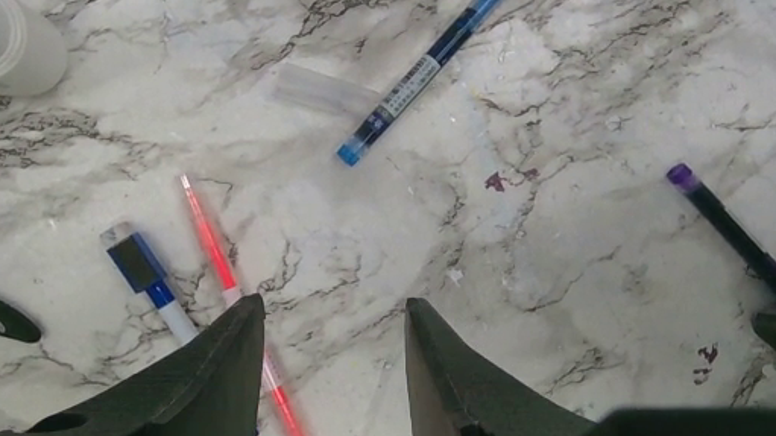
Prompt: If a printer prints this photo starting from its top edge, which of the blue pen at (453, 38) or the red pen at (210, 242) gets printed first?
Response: the blue pen

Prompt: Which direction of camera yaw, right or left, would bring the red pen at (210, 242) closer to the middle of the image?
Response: left

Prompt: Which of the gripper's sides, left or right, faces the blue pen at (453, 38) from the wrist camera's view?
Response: right

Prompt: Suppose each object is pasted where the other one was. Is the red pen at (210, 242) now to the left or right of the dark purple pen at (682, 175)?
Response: right

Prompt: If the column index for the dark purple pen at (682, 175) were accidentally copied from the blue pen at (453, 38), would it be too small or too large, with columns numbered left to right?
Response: too small

